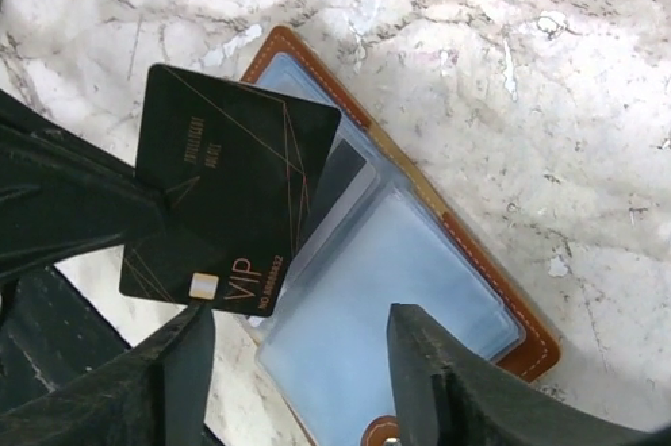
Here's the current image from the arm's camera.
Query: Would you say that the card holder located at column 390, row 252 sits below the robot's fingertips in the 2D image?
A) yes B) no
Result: B)
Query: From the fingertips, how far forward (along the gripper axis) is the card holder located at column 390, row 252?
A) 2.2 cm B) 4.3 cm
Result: B)
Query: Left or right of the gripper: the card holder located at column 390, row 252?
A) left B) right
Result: B)
